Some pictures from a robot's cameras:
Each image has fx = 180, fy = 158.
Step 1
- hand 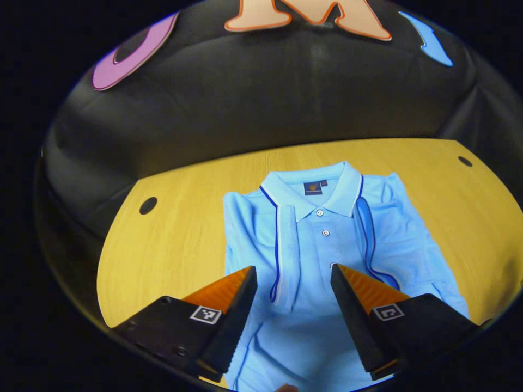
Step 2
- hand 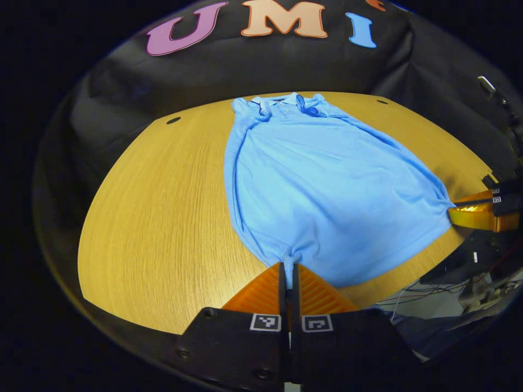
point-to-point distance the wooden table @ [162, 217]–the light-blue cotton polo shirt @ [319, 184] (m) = 0.209
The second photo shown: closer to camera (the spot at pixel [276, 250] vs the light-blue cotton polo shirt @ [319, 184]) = spot at pixel [276, 250]
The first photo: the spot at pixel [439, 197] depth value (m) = 0.180
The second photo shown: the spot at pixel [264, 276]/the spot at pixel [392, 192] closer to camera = spot at pixel [264, 276]
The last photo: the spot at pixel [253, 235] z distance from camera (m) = 0.168
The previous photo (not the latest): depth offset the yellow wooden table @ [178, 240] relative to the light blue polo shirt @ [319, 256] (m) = 0.067
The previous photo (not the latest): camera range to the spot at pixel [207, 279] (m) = 0.188
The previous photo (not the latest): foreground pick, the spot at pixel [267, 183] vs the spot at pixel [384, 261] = spot at pixel [384, 261]
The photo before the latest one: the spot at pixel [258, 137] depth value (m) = 0.337
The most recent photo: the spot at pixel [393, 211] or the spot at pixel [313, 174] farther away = spot at pixel [313, 174]
